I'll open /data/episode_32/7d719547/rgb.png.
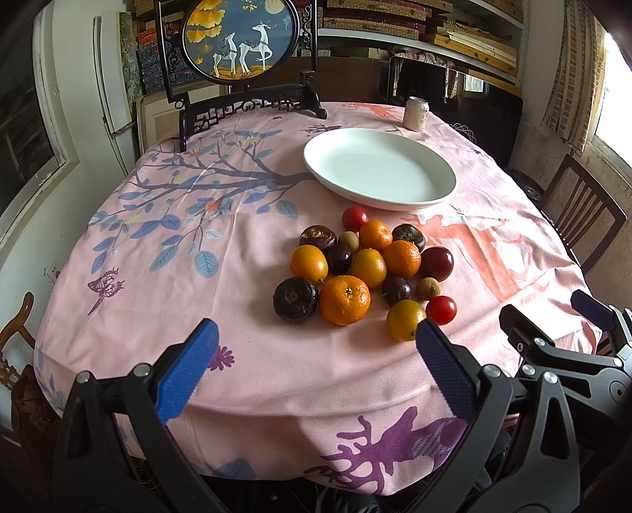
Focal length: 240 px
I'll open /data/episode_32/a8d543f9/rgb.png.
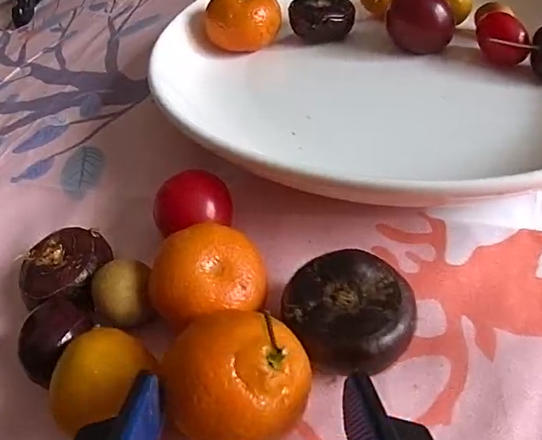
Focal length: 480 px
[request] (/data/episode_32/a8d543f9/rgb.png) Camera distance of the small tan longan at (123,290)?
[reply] I'd estimate 15.0 cm.
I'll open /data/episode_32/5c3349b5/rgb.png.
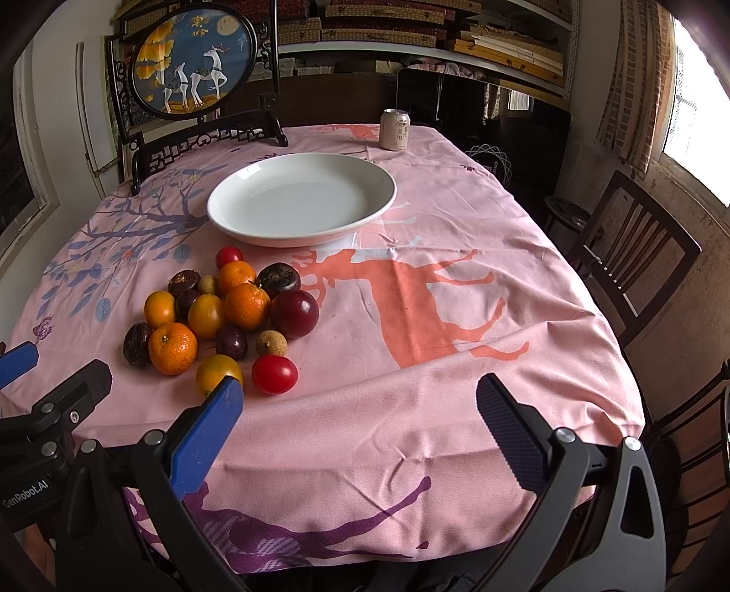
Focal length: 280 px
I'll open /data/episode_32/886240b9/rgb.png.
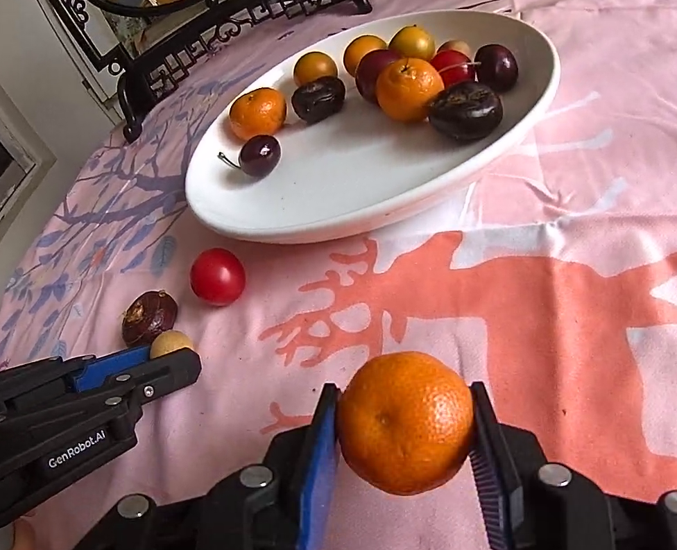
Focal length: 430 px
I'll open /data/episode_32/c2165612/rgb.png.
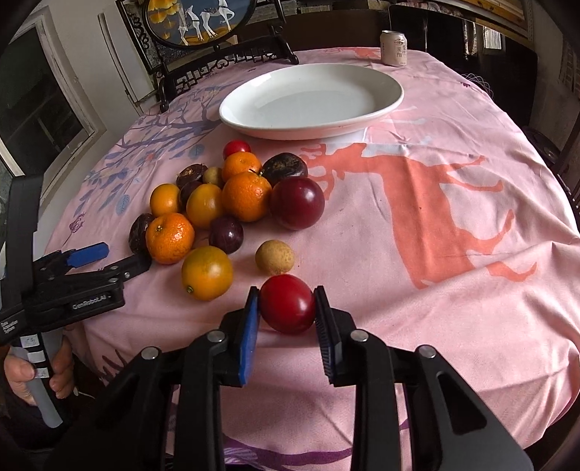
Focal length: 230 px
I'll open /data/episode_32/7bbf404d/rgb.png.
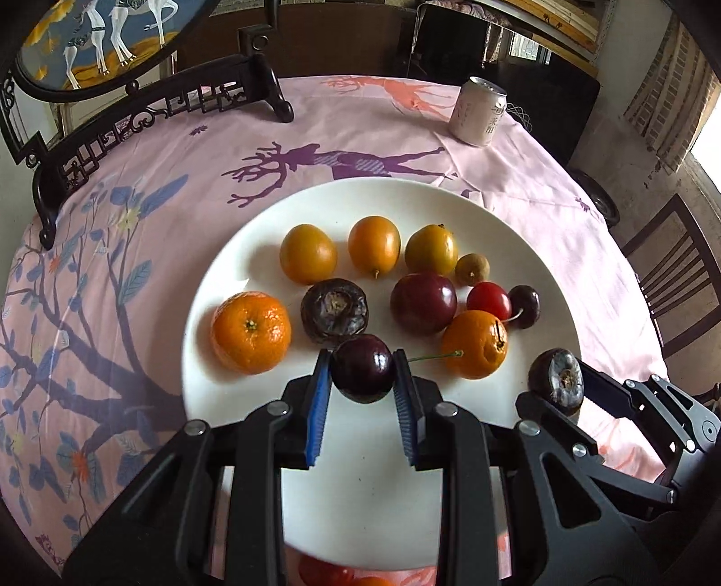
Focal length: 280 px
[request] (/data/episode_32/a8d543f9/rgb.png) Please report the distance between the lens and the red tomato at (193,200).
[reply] 16.9 cm or so.
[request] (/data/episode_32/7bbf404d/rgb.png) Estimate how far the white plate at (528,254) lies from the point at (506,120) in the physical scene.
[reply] Roughly 36.0 cm in a straight line.
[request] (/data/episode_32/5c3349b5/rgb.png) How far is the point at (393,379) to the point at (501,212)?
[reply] Roughly 32.6 cm in a straight line.
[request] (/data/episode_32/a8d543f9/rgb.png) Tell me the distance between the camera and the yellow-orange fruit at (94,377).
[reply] It's roughly 11.8 cm from the lens.
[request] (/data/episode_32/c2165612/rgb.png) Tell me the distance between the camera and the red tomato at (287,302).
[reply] The red tomato at (287,302) sits about 10.5 cm away.
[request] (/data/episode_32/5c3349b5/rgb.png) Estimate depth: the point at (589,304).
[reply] Somewhere near 25.3 cm.
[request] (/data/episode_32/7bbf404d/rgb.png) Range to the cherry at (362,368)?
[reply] Estimated at 10.7 cm.
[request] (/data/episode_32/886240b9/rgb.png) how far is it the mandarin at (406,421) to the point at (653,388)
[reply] Approximately 9.1 cm.
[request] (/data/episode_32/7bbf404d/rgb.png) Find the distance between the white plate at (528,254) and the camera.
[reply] It's roughly 18.8 cm from the lens.
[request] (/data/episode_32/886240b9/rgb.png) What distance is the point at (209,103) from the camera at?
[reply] 46.3 cm from the camera.
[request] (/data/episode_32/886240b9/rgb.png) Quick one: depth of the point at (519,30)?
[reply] The depth is 23.9 cm.
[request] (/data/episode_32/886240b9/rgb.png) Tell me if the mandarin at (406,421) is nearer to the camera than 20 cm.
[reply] Yes
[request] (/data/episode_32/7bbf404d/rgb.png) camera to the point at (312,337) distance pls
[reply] About 15.3 cm from the camera.
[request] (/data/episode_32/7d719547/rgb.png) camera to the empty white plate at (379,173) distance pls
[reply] Around 37.7 cm.
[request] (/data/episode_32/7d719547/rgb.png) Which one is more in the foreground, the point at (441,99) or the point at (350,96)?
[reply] The point at (350,96) is closer.
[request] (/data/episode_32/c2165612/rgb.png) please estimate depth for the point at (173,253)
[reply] The depth is 16.2 cm.
